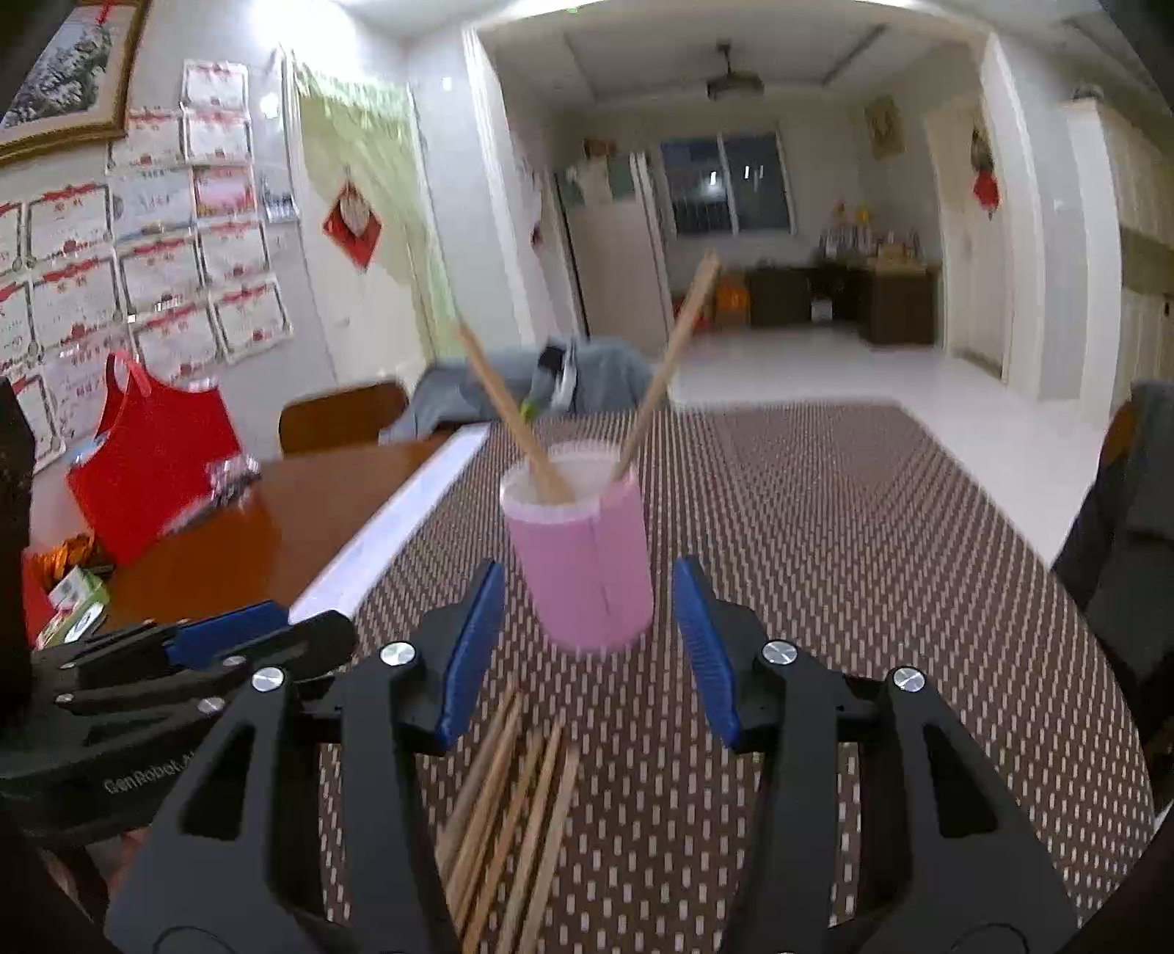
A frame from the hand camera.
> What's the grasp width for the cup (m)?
around 0.08 m
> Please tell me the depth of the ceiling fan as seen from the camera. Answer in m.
around 2.59 m
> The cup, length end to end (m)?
around 0.14 m
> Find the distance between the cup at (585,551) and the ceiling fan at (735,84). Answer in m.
around 3.96 m
